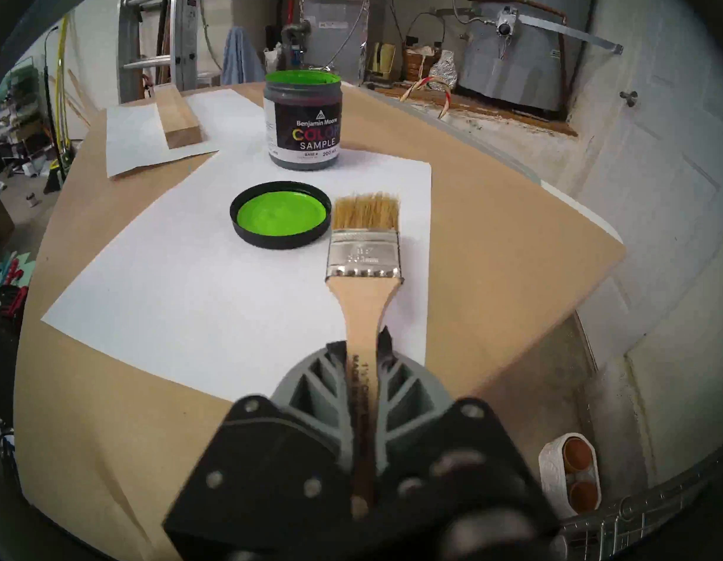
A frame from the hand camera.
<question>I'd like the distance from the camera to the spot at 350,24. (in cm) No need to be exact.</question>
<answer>124</answer>
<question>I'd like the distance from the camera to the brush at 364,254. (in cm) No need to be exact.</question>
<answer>13</answer>
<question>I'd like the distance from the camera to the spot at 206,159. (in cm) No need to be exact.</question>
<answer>27</answer>
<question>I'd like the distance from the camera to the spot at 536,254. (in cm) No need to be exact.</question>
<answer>21</answer>
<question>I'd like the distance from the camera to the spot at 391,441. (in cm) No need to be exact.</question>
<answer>7</answer>
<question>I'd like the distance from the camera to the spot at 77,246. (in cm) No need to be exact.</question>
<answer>17</answer>
